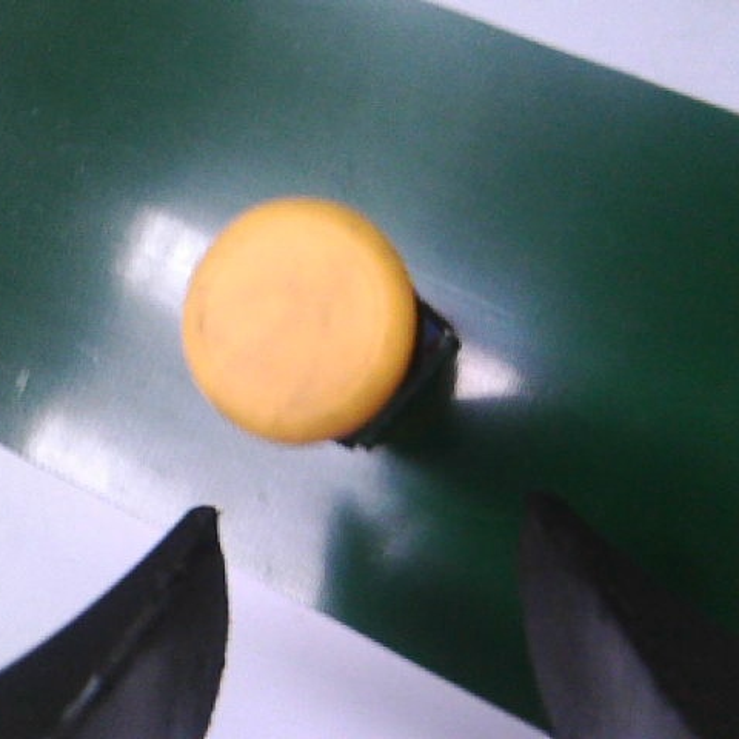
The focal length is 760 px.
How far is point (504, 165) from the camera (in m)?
0.191
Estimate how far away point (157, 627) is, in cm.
8.2
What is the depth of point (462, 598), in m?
0.183
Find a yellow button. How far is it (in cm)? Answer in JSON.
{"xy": [300, 299], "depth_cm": 10.5}
